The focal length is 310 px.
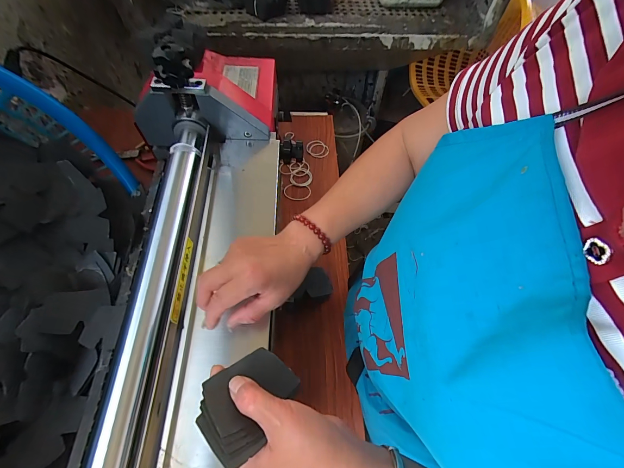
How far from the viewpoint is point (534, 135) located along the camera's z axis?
7.03 inches

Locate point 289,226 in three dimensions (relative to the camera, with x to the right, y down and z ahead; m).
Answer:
(-0.025, -0.008, 0.368)

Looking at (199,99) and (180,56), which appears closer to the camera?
(180,56)

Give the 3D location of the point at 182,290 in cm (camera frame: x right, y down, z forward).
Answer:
(-14.6, 6.4, 35.9)

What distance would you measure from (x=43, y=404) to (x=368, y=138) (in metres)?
1.327

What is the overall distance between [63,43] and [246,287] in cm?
88.8

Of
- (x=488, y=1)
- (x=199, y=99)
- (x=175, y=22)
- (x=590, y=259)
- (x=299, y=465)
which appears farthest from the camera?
(x=488, y=1)

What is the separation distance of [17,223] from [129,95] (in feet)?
2.529

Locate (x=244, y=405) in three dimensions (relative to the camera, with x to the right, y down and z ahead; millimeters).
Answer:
(-52, 135, 248)

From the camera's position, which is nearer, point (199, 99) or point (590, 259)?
point (590, 259)

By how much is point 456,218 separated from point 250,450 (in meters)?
0.225

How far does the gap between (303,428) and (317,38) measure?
920 millimetres

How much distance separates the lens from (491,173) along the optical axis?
195 millimetres

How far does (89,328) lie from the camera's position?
16.69 inches

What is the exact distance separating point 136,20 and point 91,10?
0.168 m

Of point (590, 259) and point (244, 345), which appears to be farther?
point (244, 345)

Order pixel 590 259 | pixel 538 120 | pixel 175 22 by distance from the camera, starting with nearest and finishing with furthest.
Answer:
pixel 590 259 → pixel 538 120 → pixel 175 22

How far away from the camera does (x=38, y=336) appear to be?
1.300 feet

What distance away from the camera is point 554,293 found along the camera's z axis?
146 mm

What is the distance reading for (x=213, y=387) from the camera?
0.268 metres

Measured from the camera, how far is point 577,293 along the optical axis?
13.7 cm

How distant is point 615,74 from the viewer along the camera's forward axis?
15.9cm

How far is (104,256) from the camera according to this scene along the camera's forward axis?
47.8cm
